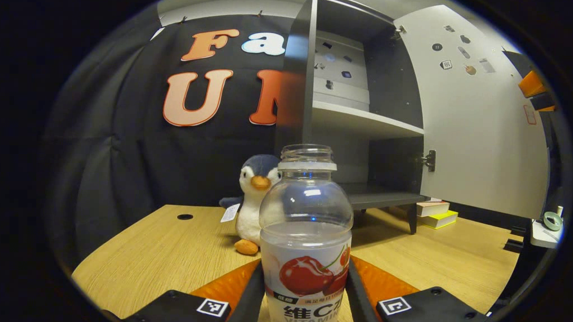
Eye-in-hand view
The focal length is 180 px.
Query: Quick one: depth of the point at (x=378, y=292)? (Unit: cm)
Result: 6.6 centimeters.
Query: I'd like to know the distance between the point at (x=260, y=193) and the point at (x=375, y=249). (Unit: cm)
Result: 32.6 centimeters.
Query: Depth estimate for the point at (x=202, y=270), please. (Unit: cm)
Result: 25.1 centimeters.
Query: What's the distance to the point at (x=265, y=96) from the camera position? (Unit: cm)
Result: 71.9 centimeters.
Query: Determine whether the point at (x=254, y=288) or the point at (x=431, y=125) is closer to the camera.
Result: The point at (x=254, y=288).
